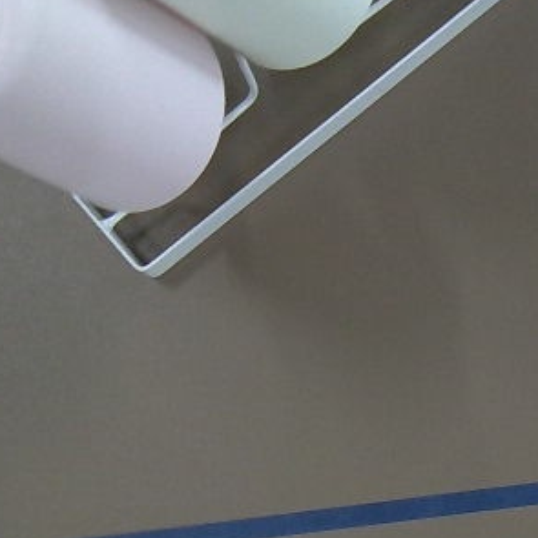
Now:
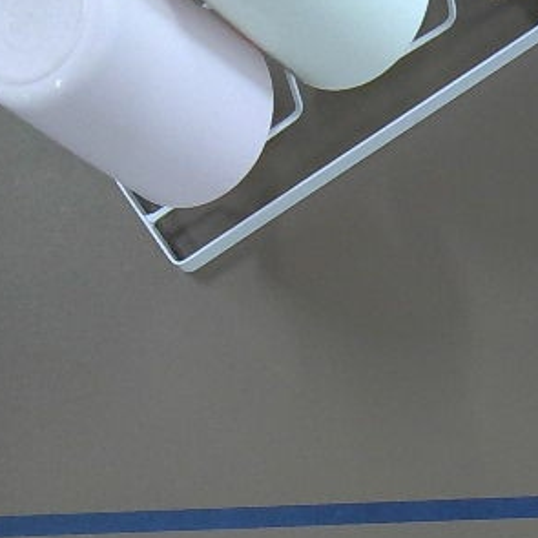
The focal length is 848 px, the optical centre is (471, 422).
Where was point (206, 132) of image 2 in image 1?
[153, 128]
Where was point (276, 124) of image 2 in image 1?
[230, 111]
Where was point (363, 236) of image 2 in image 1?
[337, 221]
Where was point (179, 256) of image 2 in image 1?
[143, 261]
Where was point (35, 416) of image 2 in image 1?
[9, 446]
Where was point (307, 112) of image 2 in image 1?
[263, 94]
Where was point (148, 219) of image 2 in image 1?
[105, 226]
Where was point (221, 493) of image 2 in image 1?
[214, 509]
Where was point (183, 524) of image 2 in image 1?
out of view
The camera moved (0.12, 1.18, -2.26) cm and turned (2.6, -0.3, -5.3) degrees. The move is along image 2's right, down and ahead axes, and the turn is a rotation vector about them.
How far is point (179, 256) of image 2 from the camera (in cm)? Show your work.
Match in image 1: (143, 261)
Lens distortion: small
With the camera's turn undone = (143, 261) rotated by (-2.6, 0.3, 5.3) degrees = (165, 272)
Disparity in y = 272 − 256 = 16 px
Pixels from centre = 272 − 422 = -150 px
Depth = (focal length × move down − pixels from centre × move ahead) / disparity = (848 × 1.18 − (-150) × (-2.26)) / 16 = (1000.64 − 339) / 16 = 661.64 / 16 = 41.4 cm
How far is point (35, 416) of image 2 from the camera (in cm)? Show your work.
Match in image 1: (9, 446)
Lens distortion: small
With the camera's turn undone = (9, 446) rotated by (-2.6, 0.3, 5.3) degrees = (12, 442)
Disparity in y = 442 − 416 = 26 px
Pixels from centre = 442 − 422 = 20 px
Depth = (focal length × move down − pixels from centre × move ahead) / disparity = (848 × 1.18 − 20 × (-2.26)) / 26 = (1000.64 − (-45.2)) / 26 = 1045.84 / 26 = 40.2 cm
